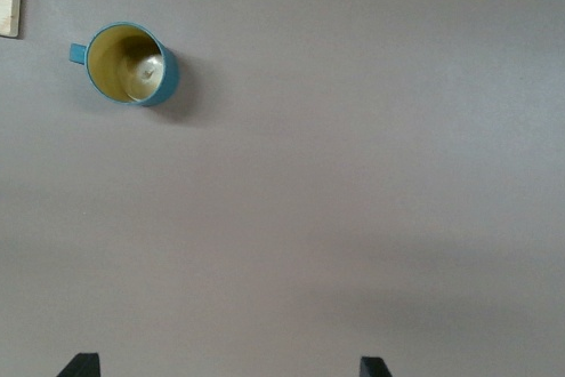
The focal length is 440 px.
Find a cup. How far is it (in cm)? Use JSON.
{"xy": [131, 69], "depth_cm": 54.1}
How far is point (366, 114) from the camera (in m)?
0.551
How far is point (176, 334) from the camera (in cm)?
60.7
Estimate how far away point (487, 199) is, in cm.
57.1
